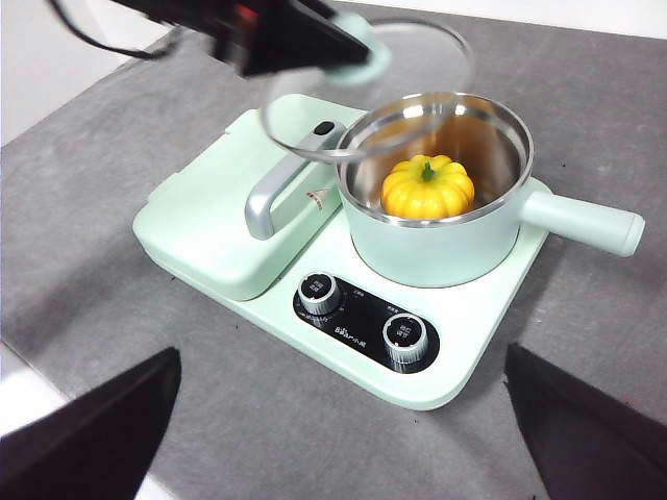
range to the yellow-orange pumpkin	40.1 centimetres.
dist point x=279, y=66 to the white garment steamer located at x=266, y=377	Not visible.
